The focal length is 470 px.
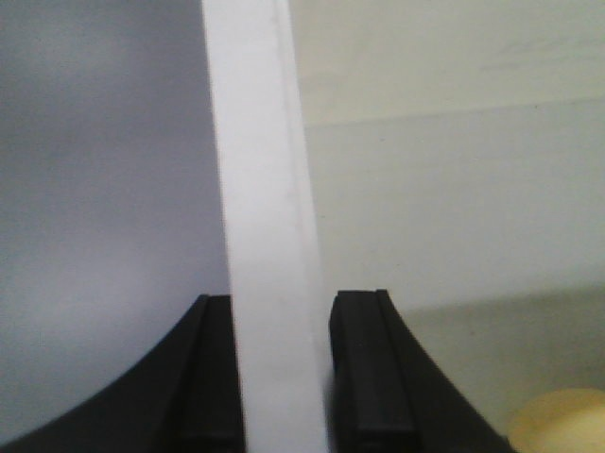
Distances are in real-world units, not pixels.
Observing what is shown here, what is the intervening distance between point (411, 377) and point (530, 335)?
263 mm

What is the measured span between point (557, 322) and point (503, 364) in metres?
0.049

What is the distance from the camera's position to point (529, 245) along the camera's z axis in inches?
12.71

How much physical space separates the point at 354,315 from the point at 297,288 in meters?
0.021

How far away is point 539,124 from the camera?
0.341 metres

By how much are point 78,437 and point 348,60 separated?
0.221m

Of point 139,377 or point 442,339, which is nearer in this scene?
point 139,377

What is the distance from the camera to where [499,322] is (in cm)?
30.4

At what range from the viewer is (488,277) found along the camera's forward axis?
31.3cm

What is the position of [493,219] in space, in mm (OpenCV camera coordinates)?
(139, 9, 323)

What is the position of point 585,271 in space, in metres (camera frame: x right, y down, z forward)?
(0.201, 0.045, 0.322)

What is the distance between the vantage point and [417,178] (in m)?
0.323

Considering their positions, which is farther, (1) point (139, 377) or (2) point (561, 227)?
(2) point (561, 227)

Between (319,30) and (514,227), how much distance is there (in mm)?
203

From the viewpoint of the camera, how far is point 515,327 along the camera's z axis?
304 mm

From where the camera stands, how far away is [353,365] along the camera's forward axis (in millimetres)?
85

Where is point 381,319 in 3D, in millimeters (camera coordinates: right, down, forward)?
(19, 24, 99)

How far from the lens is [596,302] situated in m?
0.313

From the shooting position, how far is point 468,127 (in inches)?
13.19

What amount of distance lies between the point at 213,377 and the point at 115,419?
2.0 cm
